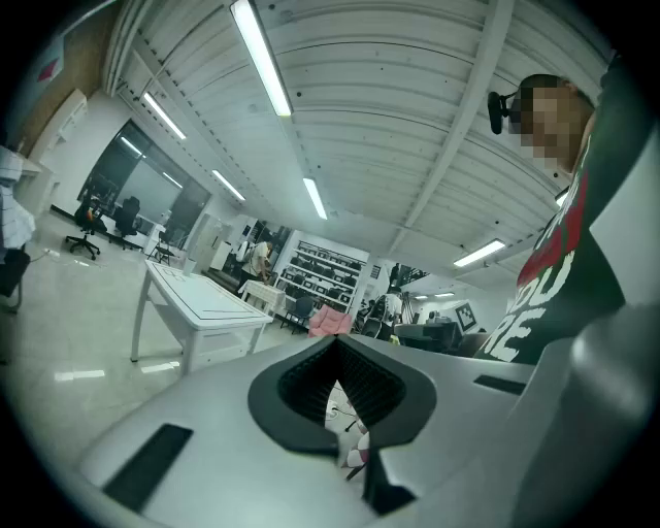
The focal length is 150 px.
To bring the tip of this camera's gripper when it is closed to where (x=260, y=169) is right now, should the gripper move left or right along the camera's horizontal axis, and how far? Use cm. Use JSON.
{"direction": "left", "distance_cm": 161.1}

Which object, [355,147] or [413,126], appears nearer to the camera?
[413,126]

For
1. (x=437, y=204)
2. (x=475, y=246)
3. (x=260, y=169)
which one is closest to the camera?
(x=437, y=204)

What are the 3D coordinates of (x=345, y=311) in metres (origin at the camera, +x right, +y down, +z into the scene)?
(0.322, 1.267, 3.786)

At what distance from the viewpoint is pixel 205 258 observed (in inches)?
177.34

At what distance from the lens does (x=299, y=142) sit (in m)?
1.990

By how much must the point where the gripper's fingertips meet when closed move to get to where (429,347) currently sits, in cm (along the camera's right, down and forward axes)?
(18.1, 11.5, 14.5)

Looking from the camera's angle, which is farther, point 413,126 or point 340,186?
point 340,186

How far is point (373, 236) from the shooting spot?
4.098m

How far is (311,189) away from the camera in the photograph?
96.71 inches

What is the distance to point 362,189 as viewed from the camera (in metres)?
2.553

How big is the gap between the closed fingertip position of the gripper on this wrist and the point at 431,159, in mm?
2242

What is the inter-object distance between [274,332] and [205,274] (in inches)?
144.58

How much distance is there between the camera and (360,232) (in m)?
4.189

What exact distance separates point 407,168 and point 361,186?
87.4 centimetres

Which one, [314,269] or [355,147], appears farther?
[314,269]

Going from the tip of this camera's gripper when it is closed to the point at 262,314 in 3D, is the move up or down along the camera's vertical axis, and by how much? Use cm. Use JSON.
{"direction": "down", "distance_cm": 32.2}

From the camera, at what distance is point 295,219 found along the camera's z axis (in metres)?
4.970

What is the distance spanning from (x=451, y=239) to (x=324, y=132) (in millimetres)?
3017

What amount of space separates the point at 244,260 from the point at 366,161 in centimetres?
273.6

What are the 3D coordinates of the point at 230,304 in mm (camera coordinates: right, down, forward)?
(-668, 282, 890)

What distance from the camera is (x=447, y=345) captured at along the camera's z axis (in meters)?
0.234

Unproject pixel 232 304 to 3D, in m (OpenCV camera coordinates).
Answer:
(-0.665, 0.287, 0.909)

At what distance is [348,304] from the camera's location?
3819mm

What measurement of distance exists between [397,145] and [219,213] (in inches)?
240.45

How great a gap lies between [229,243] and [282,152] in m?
4.473

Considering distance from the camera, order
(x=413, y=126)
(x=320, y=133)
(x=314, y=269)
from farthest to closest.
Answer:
(x=314, y=269)
(x=320, y=133)
(x=413, y=126)
